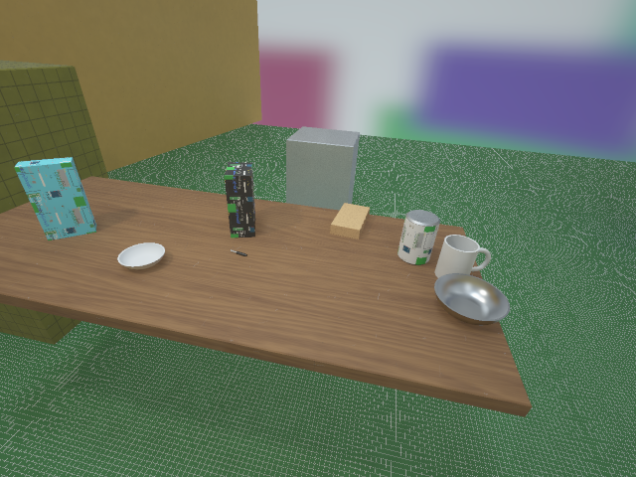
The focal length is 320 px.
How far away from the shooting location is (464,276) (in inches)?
25.27

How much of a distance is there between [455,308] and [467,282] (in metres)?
0.071

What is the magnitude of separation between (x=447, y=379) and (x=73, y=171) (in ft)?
2.784

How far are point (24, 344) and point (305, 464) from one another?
50.77 inches

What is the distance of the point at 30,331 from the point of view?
133.5 centimetres

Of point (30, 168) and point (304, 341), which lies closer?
point (304, 341)

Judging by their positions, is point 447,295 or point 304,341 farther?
point 447,295

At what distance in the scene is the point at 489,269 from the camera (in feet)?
6.540

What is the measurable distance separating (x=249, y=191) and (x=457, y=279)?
19.33 inches

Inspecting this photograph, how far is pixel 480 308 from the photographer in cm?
60.8

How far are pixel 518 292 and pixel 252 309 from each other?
5.840 feet

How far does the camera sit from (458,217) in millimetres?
2618

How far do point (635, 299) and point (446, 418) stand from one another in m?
1.530

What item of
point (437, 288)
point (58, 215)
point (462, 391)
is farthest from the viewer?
point (58, 215)

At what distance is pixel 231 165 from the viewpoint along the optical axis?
0.763m

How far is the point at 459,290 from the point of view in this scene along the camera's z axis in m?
0.641

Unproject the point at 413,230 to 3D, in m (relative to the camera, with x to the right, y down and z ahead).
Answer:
(0.208, -0.018, 0.684)

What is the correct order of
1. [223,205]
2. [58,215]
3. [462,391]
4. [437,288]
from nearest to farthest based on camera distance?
[462,391] < [437,288] < [58,215] < [223,205]

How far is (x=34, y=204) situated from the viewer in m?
0.689

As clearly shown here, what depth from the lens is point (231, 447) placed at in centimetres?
104.6

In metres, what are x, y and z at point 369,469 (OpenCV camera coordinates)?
(0.164, 0.741, 1.011)

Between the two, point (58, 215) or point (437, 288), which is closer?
point (437, 288)

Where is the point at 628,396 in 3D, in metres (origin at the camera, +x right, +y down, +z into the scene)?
(1.263, 0.641, 1.283)
